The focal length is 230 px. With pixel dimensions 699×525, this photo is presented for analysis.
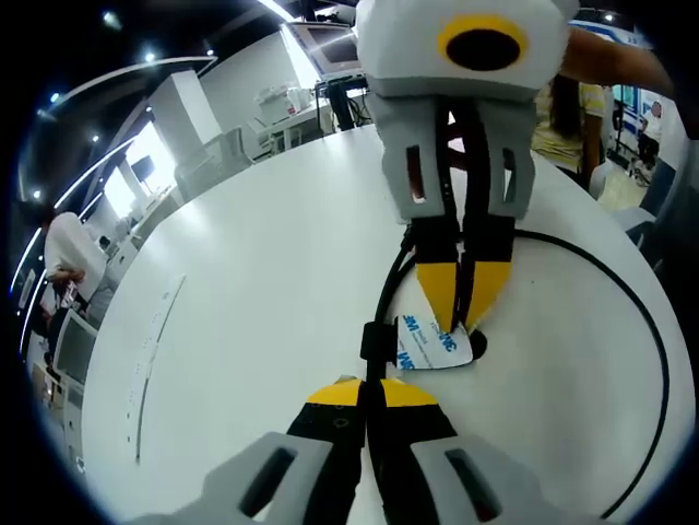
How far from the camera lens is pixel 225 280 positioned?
22.8 centimetres

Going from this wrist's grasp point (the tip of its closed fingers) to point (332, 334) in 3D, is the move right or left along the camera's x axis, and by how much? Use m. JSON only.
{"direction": "left", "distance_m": 0.021}

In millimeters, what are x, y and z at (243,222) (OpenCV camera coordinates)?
(-193, -74, 314)

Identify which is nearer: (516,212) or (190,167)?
(516,212)

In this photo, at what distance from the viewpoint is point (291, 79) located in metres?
2.772

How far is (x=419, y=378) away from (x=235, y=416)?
0.437 ft

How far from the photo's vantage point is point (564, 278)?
5.00 inches

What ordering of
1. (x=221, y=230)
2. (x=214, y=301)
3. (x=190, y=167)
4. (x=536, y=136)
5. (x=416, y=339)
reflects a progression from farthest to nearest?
(x=190, y=167), (x=536, y=136), (x=221, y=230), (x=214, y=301), (x=416, y=339)

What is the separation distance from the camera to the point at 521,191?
0.282 feet

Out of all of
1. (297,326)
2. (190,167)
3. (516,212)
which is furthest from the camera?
(190,167)

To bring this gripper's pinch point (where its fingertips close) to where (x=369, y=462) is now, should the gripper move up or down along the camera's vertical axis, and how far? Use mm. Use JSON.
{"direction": "down", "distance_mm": 53}

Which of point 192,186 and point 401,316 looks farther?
point 192,186

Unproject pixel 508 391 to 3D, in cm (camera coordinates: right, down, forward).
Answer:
(7.8, 6.7, 9.7)

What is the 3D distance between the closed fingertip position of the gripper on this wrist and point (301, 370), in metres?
0.046

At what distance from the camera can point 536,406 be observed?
84mm

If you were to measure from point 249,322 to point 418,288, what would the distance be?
0.143 meters

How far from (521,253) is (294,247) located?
0.213 meters

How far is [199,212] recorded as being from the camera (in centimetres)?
45.9

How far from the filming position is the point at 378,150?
14.29 inches

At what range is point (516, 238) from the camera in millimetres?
164

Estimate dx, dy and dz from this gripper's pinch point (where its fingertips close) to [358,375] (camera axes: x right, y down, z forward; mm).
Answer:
(-3, 13, 4)

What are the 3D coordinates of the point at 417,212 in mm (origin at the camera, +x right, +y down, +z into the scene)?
(22, -26, 99)

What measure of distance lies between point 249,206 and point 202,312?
218mm

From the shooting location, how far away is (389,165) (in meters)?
0.094

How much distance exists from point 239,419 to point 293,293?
0.370 ft

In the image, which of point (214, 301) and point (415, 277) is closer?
point (415, 277)

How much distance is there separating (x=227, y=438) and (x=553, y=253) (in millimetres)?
290
